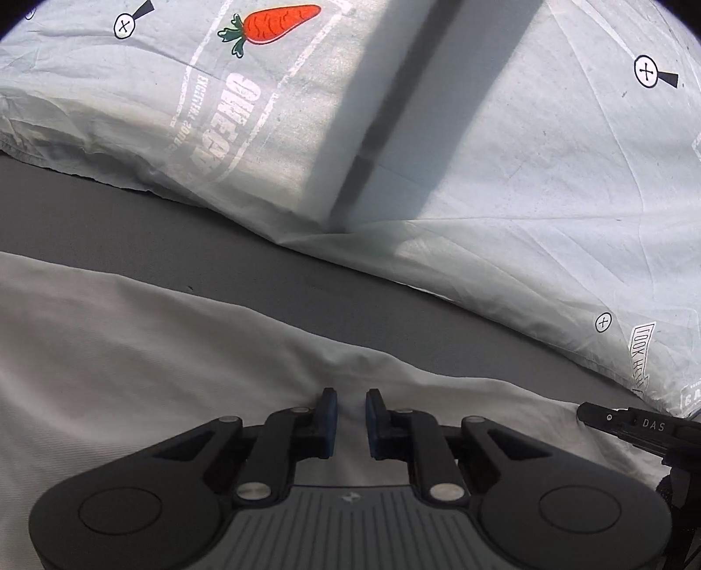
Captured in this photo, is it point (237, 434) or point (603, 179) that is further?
point (603, 179)

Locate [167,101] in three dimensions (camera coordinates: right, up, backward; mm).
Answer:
(-149, 178, -190)

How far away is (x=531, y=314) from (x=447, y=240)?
0.121m

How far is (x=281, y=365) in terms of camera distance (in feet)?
0.485

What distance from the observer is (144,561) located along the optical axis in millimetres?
35

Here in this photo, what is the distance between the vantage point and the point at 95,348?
11.9cm

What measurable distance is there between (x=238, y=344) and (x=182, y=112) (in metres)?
0.203

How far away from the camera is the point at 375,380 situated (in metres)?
0.158

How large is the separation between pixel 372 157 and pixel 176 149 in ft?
0.540

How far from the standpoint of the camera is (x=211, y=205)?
219 millimetres

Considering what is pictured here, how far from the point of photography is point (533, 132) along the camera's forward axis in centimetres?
16.8

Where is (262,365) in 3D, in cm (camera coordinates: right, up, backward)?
(-4.1, -2.1, -14.6)

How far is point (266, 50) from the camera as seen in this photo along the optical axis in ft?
0.516

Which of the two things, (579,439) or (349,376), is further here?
(579,439)

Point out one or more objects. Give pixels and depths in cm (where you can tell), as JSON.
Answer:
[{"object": "white garment", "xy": [132, 373], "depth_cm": 12.2}, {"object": "dark band", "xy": [373, 132]}, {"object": "crinkled white sheet", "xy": [482, 176], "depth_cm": 20.0}, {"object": "grey tabletop", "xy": [219, 246], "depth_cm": 21.1}]

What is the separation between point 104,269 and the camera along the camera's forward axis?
159 mm

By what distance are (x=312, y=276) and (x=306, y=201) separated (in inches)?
2.39

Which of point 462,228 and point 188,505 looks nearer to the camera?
point 188,505
